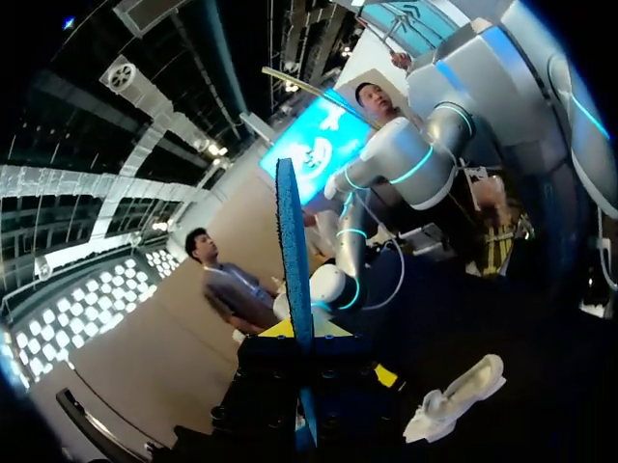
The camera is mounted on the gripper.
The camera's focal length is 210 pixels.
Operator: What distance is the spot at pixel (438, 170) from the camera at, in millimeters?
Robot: 316mm
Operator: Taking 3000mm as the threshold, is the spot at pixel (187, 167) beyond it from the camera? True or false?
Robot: True
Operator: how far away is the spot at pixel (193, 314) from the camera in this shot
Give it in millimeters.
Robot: 2121mm
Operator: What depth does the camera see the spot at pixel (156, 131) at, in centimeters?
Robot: 295.2cm
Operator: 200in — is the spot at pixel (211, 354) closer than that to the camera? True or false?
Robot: True
